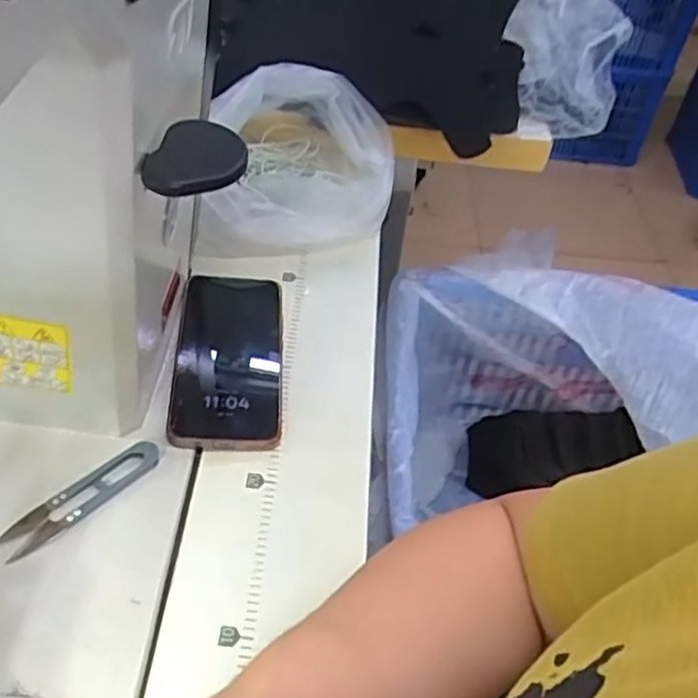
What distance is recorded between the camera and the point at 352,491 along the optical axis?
0.476 metres

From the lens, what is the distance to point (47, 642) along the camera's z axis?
37.1cm

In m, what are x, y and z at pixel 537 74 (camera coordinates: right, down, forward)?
(0.194, -0.281, 0.719)

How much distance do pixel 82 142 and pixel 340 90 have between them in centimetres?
38.5

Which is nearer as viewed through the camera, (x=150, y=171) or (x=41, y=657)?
(x=150, y=171)

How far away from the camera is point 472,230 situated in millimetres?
1890

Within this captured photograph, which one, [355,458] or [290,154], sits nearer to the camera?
[355,458]

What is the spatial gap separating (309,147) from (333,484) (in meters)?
0.358

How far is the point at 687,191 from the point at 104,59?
2.139m

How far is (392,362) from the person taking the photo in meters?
0.731

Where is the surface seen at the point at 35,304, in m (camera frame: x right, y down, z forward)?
(-0.167, -0.024, 0.375)

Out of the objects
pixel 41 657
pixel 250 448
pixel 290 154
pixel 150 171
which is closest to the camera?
pixel 150 171

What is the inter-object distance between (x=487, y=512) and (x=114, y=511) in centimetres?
21.9

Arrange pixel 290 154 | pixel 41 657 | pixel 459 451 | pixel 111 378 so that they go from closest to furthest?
pixel 41 657 < pixel 111 378 < pixel 290 154 < pixel 459 451

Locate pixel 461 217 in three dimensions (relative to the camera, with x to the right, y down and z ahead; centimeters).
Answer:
(29.7, -34.7, 185.4)

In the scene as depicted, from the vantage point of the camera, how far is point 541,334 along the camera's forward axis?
3.027ft

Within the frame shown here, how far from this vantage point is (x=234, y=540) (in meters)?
0.432

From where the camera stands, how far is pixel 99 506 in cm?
42.2

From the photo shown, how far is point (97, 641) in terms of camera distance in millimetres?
378

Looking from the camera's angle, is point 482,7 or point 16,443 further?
point 482,7

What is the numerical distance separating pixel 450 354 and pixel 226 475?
21.17 inches

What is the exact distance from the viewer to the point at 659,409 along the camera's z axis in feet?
2.572

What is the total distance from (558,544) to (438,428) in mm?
712
